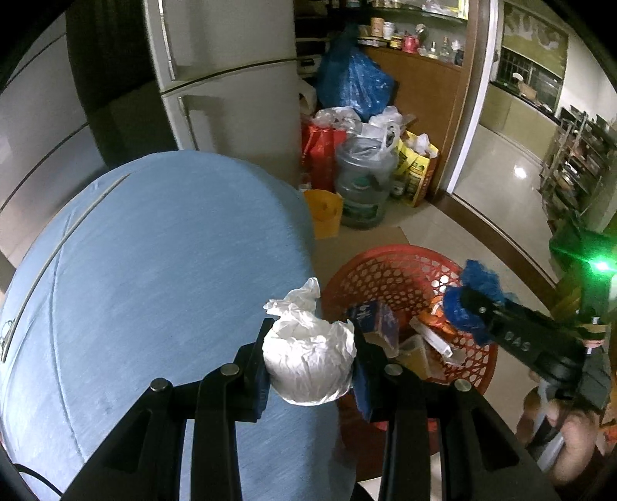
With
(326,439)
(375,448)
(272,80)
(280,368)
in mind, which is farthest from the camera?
(272,80)

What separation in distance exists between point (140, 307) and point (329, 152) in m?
0.928

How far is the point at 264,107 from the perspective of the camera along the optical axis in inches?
28.26

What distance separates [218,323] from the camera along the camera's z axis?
0.646ft

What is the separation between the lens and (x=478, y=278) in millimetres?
182

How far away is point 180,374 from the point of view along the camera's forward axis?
0.168 metres

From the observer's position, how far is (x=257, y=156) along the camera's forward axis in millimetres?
854

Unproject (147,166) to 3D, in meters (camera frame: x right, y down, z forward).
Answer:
(-0.353, -0.213, 0.403)

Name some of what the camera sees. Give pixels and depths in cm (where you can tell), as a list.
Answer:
- thin pale strip (58, 251)
- red basket (390, 270): 32.6 cm
- blue carton (372, 320): 27.3 cm
- blue bag (478, 281): 18.0 cm
- blue table (154, 270): 23.5 cm
- white wad (309, 362): 8.5 cm

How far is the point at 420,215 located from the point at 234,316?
1166 mm

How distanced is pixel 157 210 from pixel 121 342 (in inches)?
8.01

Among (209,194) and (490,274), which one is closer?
(490,274)

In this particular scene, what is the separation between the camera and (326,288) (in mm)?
270

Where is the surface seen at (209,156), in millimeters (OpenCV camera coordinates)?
(-185, -200, 385)

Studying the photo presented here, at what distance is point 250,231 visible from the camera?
0.261 metres

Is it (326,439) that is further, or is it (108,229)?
(108,229)

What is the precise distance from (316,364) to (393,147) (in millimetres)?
959

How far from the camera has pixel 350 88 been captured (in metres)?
0.923
